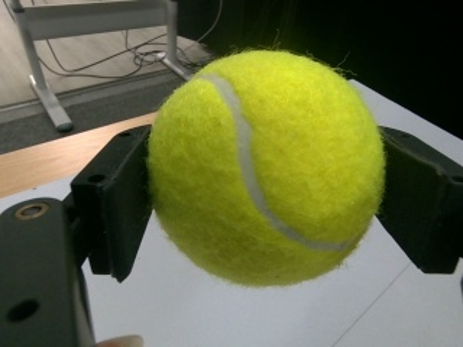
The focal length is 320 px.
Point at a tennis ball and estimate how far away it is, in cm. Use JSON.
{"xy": [266, 162], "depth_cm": 5.9}
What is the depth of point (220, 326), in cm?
25.6
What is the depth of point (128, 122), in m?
0.487
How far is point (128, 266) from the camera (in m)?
0.080
